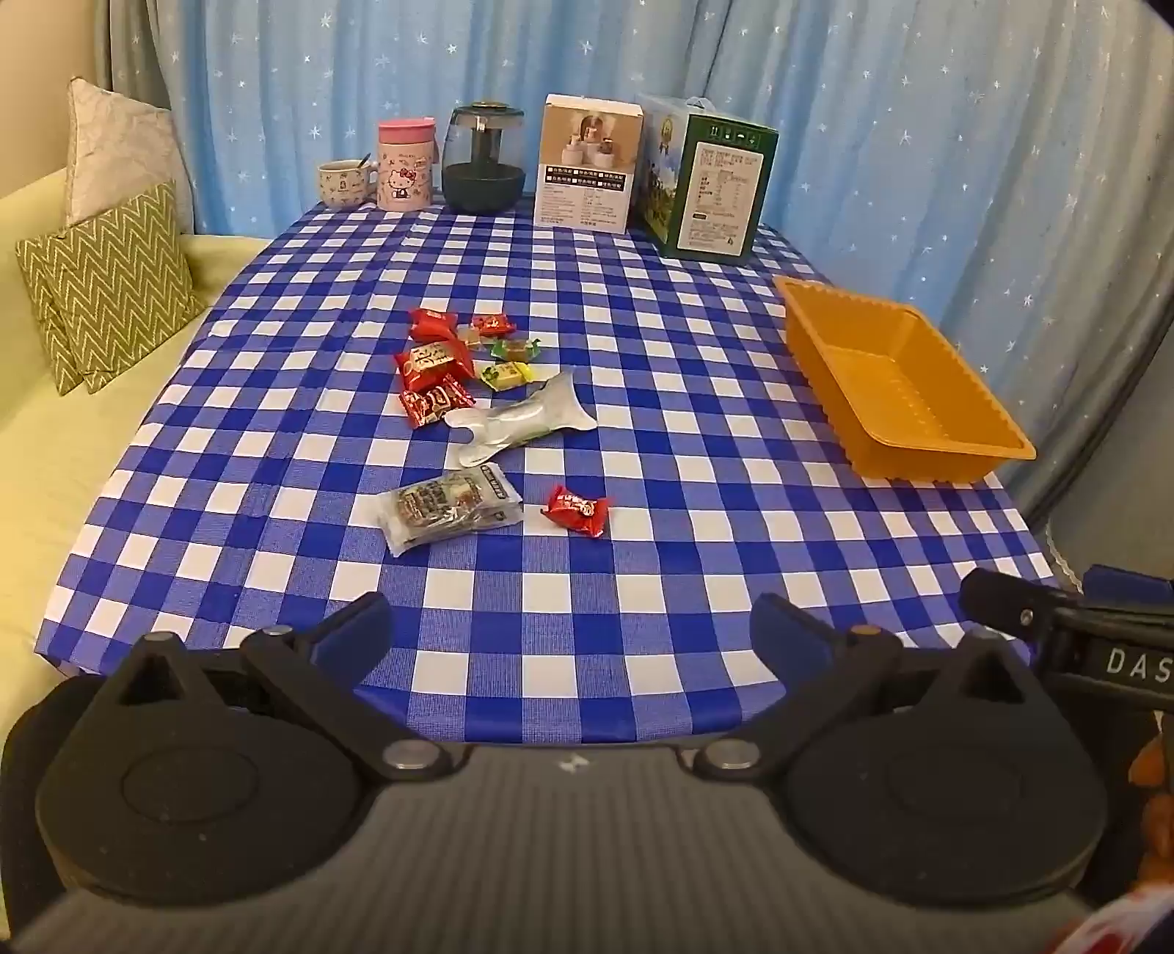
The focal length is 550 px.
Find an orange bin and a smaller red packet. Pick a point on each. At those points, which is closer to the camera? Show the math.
Orange bin: pixel (907, 409), depth ≈ 50.3 cm
Smaller red packet: pixel (580, 514), depth ≈ 33.6 cm
Compare the depths: 33.6 < 50.3
Answer: smaller red packet
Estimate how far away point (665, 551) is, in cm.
33.9
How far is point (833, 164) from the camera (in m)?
0.82
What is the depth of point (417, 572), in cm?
30.7
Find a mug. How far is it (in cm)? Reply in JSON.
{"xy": [344, 183], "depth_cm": 69.7}
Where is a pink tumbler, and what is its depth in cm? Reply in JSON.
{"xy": [405, 140], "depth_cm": 66.4}
